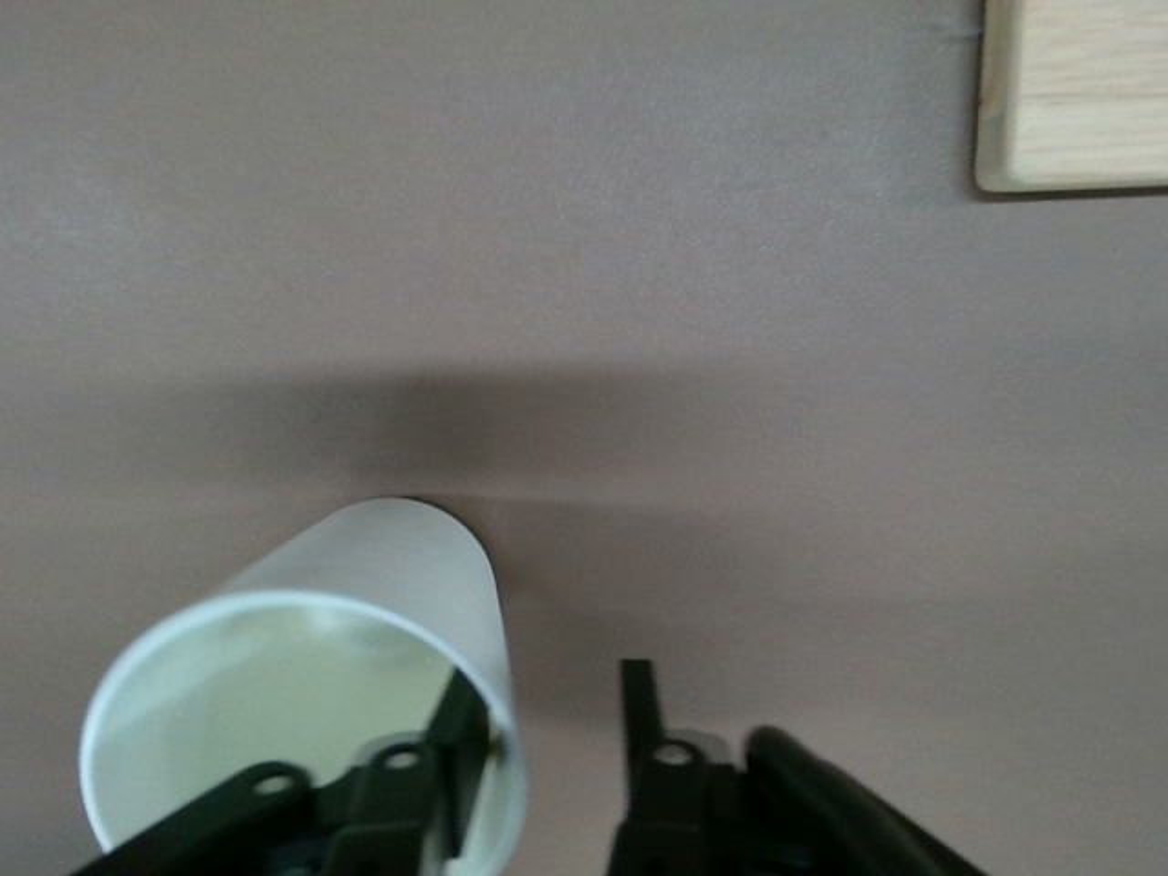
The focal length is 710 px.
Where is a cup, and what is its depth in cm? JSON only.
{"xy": [325, 648], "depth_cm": 18.8}
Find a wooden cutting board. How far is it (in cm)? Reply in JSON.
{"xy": [1072, 114], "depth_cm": 16.1}
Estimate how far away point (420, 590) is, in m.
0.137
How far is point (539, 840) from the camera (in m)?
0.215
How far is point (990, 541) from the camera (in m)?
0.194
